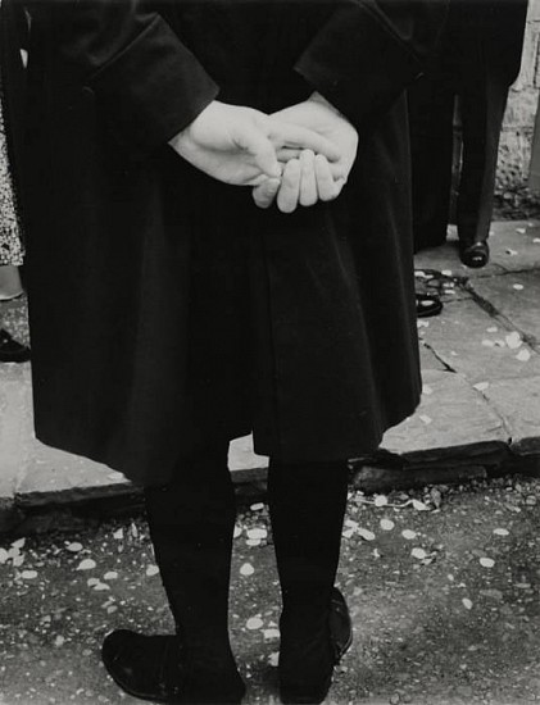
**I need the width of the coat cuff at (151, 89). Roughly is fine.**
17 cm or so.

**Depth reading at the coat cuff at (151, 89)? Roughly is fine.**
Maybe 198 cm.

